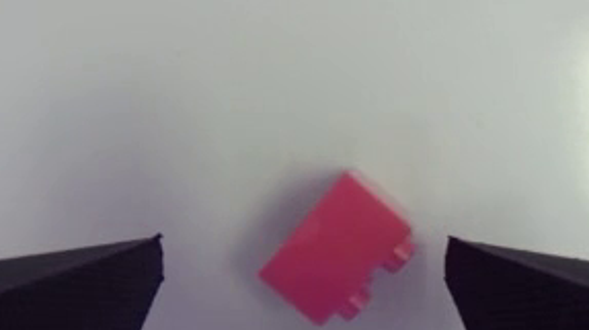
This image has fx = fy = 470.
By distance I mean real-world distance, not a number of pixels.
distance from the spot at (358, 201) to the spot at (483, 80) is roughly 5.1 cm
The spot at (509, 253) has a depth from the camera of 8.3 cm.
Measured from the camera, the spot at (483, 80) is 12.2 cm away.
Taking depth into account, the spot at (509, 253) and the spot at (208, 320) are 9.4 cm apart.
In camera coordinates, the spot at (208, 320) has a depth of 13.9 cm.
The z-distance from the camera to the spot at (105, 21) is 14.5 cm.
The picture puts the spot at (267, 314) at a depth of 13.5 cm.
Looking through the camera, the spot at (364, 99) is about 12.8 cm away.
